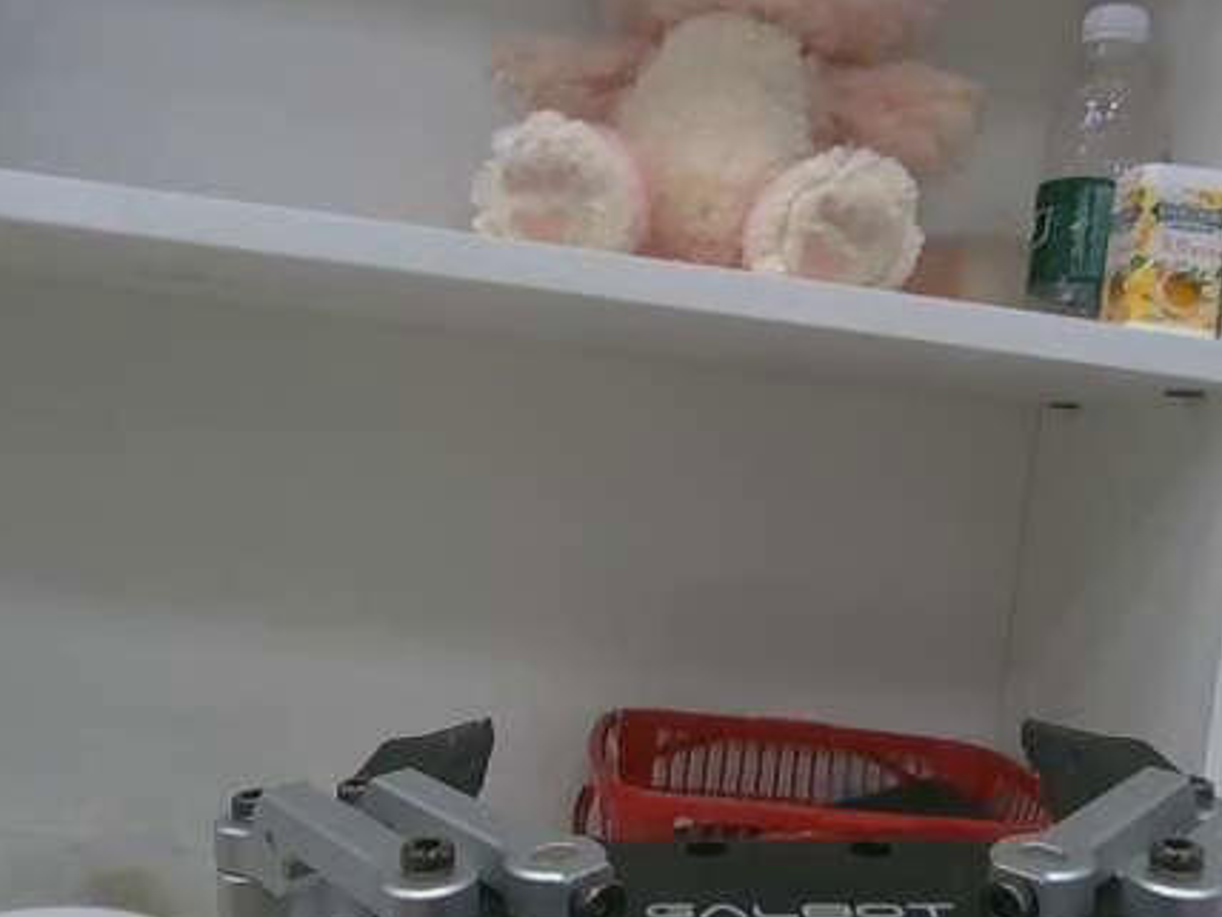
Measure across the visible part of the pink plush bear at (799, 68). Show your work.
True size ~ 20.0 cm
Edge pixels: (589, 40), (974, 93)
Size in the image = sqrt((974 - 589)**2 + (93 - 40)**2) = 389 px
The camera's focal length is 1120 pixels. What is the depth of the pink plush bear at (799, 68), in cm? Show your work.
Distance = focal length * true size / size in the image = 1120 * 20.0 / 389 = 57.6 cm
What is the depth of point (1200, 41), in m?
0.549
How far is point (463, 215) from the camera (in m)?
0.667
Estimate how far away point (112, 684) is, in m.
0.657
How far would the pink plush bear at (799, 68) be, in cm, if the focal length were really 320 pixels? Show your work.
Distance = focal length * true size / size in the image = 320 * 20.0 / 389 = 16.5 cm
